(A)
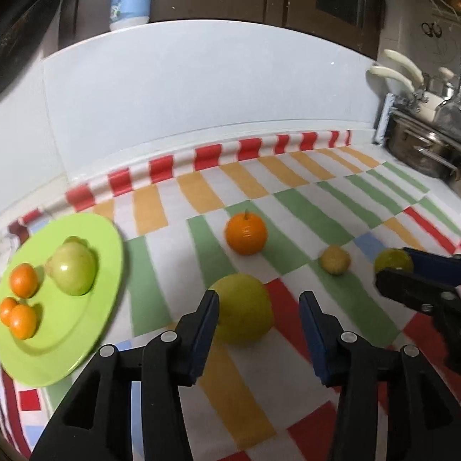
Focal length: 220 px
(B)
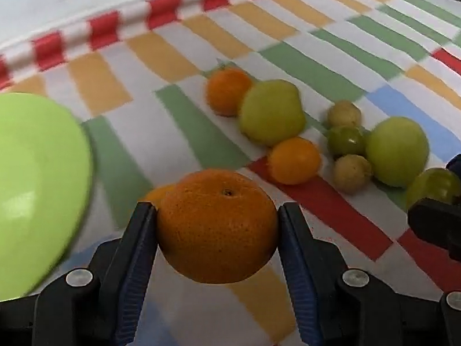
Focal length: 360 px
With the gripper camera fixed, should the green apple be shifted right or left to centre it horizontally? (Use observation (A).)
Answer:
right
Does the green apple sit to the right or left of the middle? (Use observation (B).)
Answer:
right
